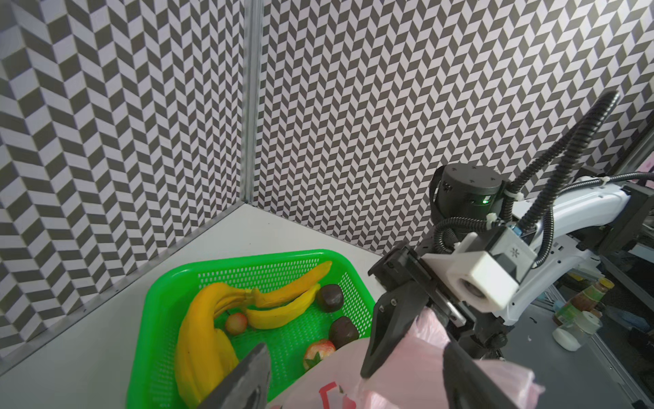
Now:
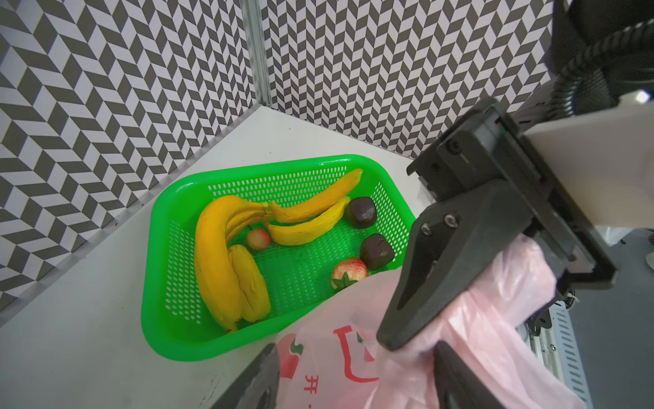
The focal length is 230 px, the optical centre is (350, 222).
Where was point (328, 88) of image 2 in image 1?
[304, 194]
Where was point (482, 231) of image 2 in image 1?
[405, 302]
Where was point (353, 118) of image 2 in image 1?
[322, 217]
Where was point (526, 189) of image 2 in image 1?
[424, 281]
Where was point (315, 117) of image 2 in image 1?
[290, 214]
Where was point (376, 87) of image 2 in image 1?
[342, 197]
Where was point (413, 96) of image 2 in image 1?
[370, 205]
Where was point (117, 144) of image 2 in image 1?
[114, 235]
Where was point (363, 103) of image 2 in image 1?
[332, 207]
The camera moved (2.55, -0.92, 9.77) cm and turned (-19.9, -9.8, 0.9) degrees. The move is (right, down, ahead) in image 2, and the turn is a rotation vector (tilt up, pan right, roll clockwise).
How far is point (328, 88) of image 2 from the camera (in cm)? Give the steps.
In image 1: (304, 194)
Lens distortion: small, but non-square pixels can throw off triangulation
Depth ≈ 62.5 cm
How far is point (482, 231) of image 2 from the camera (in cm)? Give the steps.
In image 1: (405, 302)
Lens distortion: small
Without the rotation = (405, 302) rotated by (19.9, 9.8, -0.9) degrees = (445, 220)
Shift in x = 445 − 482 = -37 px
Pixels from centre = 445 − 350 = 95 px
Depth = (focal length × move right − pixels from centre × move ahead) / shift = (230 × 2.55 − 95 × 9.77) / (-37) = (586.5 − 928.15) / (-37) = -341.65 / (-37) = 9.2 cm
